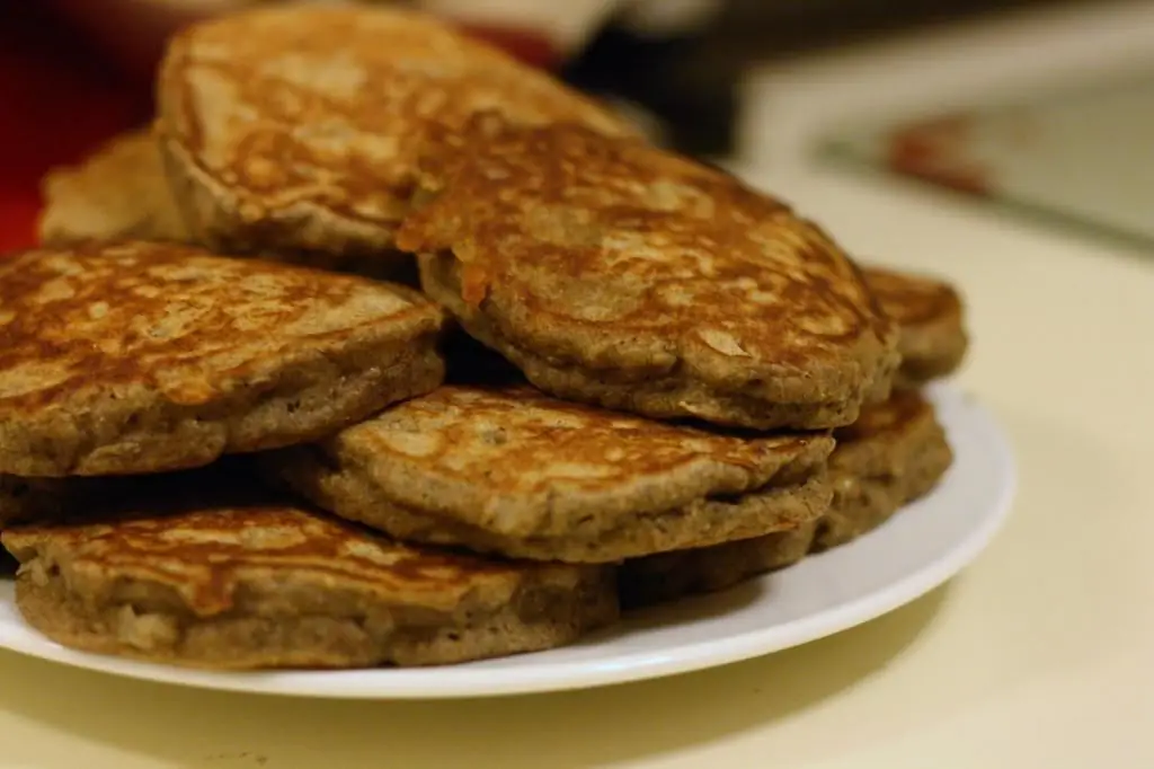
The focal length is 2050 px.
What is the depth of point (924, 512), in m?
0.394
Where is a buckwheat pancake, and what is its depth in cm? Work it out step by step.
Pixel: (557, 479)
Opposite edges: (266, 461), (828, 488)
Size in the image = sqrt((828 - 266)^2 + (488 - 461)^2) = 563 px
True size: about 9.3 cm
Depth = focal length * true size / size in the image = 2050 * 9.3 / 563 = 33.9 cm
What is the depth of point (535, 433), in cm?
34.7
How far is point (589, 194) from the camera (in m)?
0.392
